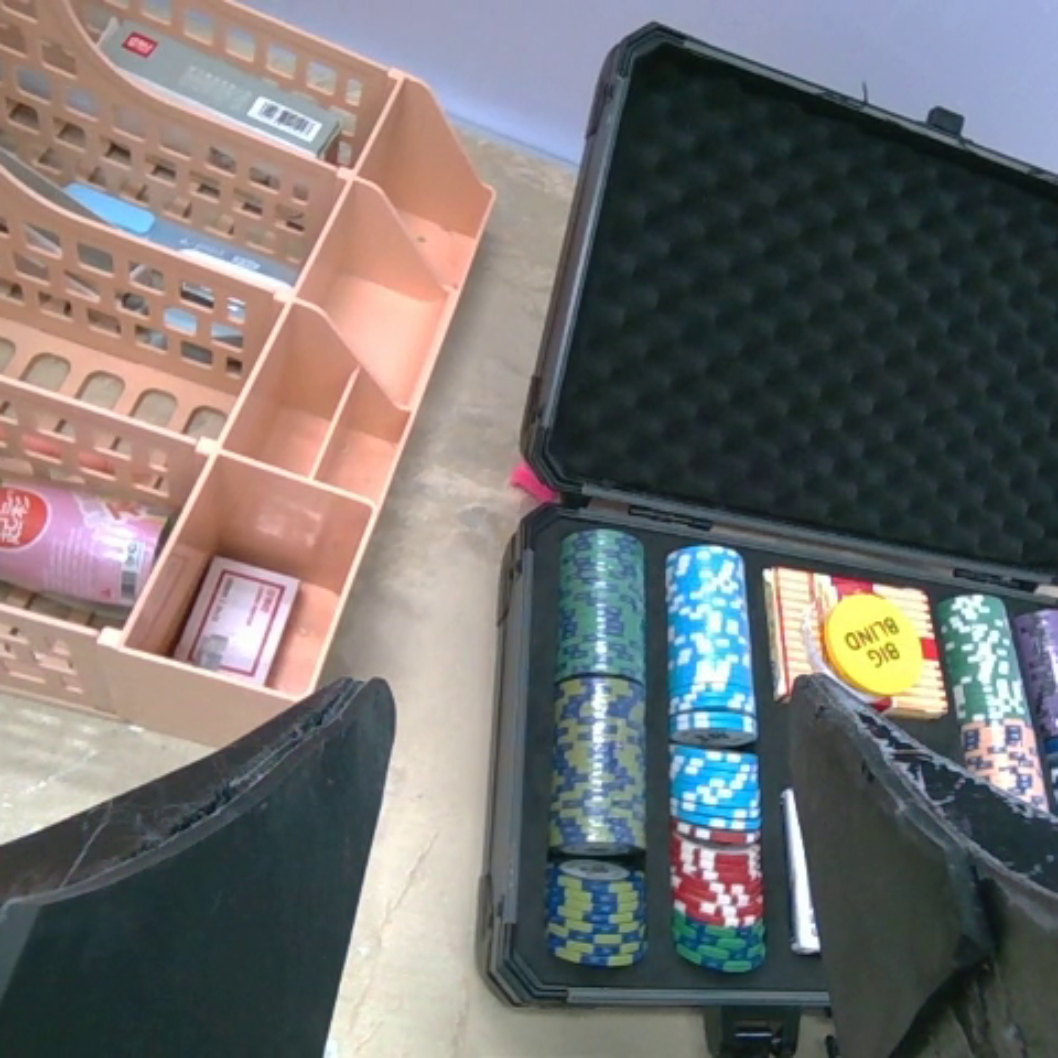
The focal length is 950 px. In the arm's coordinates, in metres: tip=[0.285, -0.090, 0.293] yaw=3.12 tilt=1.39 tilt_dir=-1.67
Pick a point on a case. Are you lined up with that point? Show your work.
Case: pixel (858, 325)
Spot straight below the gripper: (352, 944)
Offset right in the image ≈ 0.195 m
Offset up in the image ≈ 0.288 m
Image right, in the arm's axes = (cos(yaw), sin(yaw)) = (cos(3.12), sin(3.12)) = (-1.000, 0.022)
Image up, in the arm's axes = (-sin(yaw), cos(yaw)) = (-0.022, -1.000)
Move = offset right × image right + offset up × image up = 0.195 × (-1.000, 0.022) + 0.288 × (-0.022, -1.000) = (-0.201, -0.284) m
Target = tip + move = (0.285, -0.090) + (-0.201, -0.284) = (0.084, -0.374) m
Length of the move = √((-0.201)² + (-0.284)²) = 0.348 m
Lined up (within 0.02 m)? 0.348 ≥ 0.02, so no
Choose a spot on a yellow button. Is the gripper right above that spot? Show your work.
Yellow button: pixel (871, 640)
Spot straight below the gripper: (352, 944)
Offset right in the image ≈ 0.204 m
Offset up in the image ≈ 0.129 m
Image right, in the arm's axes = (cos(yaw), sin(yaw)) = (cos(3.12), sin(3.12)) = (-1.000, 0.022)
Image up, in the arm's axes = (-sin(yaw), cos(yaw)) = (-0.022, -1.000)
Move = offset right × image right + offset up × image up = 0.204 × (-1.000, 0.022) + 0.129 × (-0.022, -1.000) = (-0.207, -0.125) m
Target = tip + move = (0.285, -0.090) + (-0.207, -0.125) = (0.078, -0.215) m
Length of the move = √((-0.207)² + (-0.125)²) = 0.242 m
Lined up (within 0.02 m)? 0.242 ≥ 0.02, so no
